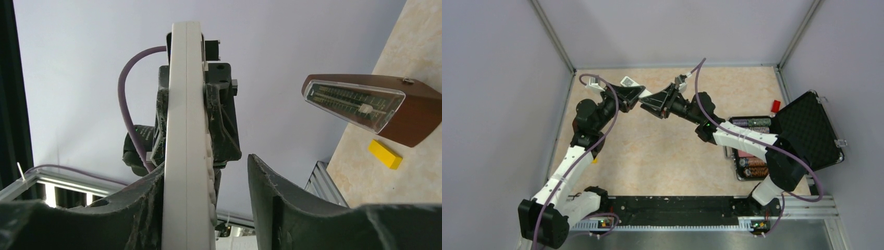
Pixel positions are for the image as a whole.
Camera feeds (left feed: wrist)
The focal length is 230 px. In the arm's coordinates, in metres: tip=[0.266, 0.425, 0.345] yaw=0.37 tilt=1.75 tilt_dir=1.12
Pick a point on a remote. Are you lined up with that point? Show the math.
Remote: pixel (186, 130)
Going straight down, the gripper lands at: (215, 157)
Gap right in the picture ≈ 0.016 m, after correcting for the viewing angle (in raw pixels, the point is left of the landing spot)
Gap up in the picture ≈ -0.036 m, after correcting for the viewing angle (in raw pixels, the point is above the landing spot)
Picture right, in the arm's axes = (cos(yaw), sin(yaw)) = (cos(0.37), sin(0.37)) = (0.932, 0.362)
Picture up, in the arm's axes = (-sin(yaw), cos(yaw)) = (-0.362, 0.932)
Move = gap right · picture right + gap up · picture up = 0.016 · (0.932, 0.362) + (-0.036) · (-0.362, 0.932) = (0.028, -0.028) m
Target = tip + move = (0.266, 0.425) + (0.028, -0.028) = (0.294, 0.397) m
Length of the move = √(0.028² + (-0.028)²) = 0.040 m
Lined up (within 0.02 m)? 0.040 ≥ 0.02, so no
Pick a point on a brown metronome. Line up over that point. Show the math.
Brown metronome: pixel (364, 106)
Going straight down, the gripper lands at: (215, 157)
Gap right in the picture ≈ 0.104 m
Gap up in the picture ≈ 0.215 m
Picture right, in the arm's axes = (cos(yaw), sin(yaw)) = (cos(0.37), sin(0.37)) = (0.932, 0.362)
Picture up, in the arm's axes = (-sin(yaw), cos(yaw)) = (-0.362, 0.932)
Move = gap right · picture right + gap up · picture up = 0.104 · (0.932, 0.362) + 0.215 · (-0.362, 0.932) = (0.019, 0.238) m
Target = tip + move = (0.266, 0.425) + (0.019, 0.238) = (0.285, 0.663) m
Length of the move = √(0.019² + 0.238²) = 0.239 m
Lined up already (within 0.02 m)? 0.239 ≥ 0.02, so no
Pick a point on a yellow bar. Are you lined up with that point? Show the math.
Yellow bar: pixel (384, 153)
Going straight down, the gripper lands at: (215, 157)
Gap right in the picture ≈ 0.040 m
Gap up in the picture ≈ 0.269 m
Picture right, in the arm's axes = (cos(yaw), sin(yaw)) = (cos(0.37), sin(0.37)) = (0.932, 0.362)
Picture up, in the arm's axes = (-sin(yaw), cos(yaw)) = (-0.362, 0.932)
Move = gap right · picture right + gap up · picture up = 0.040 · (0.932, 0.362) + 0.269 · (-0.362, 0.932) = (-0.060, 0.265) m
Target = tip + move = (0.266, 0.425) + (-0.060, 0.265) = (0.206, 0.690) m
Length of the move = √((-0.060)² + 0.265²) = 0.272 m
Lined up (within 0.02 m)? 0.272 ≥ 0.02, so no
